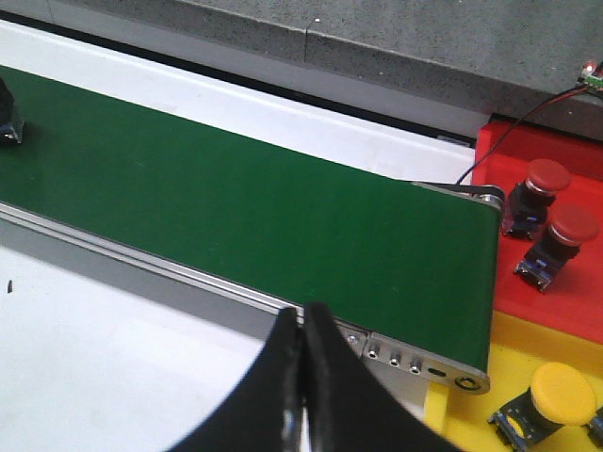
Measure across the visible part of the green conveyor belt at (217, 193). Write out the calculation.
Real size ~ 41.2 cm
Opposite edges: (26, 126), (492, 290)
Size in the image = sqrt((492 - 26)**2 + (290 - 126)**2) = 494 px
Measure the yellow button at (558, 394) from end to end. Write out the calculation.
Real size ~ 3.6 cm
Opposite edges: (531, 394), (594, 394)
Size in the image = 594 - 531 = 63 px
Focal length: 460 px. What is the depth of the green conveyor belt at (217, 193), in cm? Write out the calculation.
Distance from the camera = focal length * real size / size in the image = 460 * 41.2 / 494 = 38.4 cm
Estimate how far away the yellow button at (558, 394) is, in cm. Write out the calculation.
Distance from the camera = focal length * real size / size in the image = 460 * 3.6 / 63 = 26.3 cm
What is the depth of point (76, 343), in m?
0.362
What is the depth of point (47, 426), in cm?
32.2
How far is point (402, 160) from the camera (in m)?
0.525
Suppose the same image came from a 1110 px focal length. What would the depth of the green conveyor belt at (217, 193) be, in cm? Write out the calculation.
Distance from the camera = focal length * real size / size in the image = 1110 * 41.2 / 494 = 92.6 cm
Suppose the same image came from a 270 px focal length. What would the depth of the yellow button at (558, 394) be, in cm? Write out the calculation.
Distance from the camera = focal length * real size / size in the image = 270 * 3.6 / 63 = 15.4 cm
